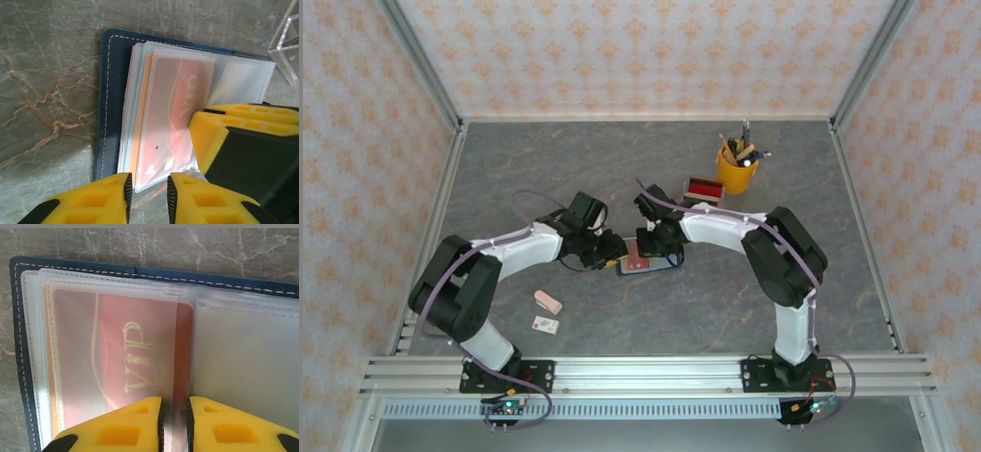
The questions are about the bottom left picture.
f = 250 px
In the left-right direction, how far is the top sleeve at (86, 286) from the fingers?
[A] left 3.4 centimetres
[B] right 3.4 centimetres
A

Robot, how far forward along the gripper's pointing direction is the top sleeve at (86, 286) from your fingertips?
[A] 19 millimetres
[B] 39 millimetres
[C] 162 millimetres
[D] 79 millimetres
A

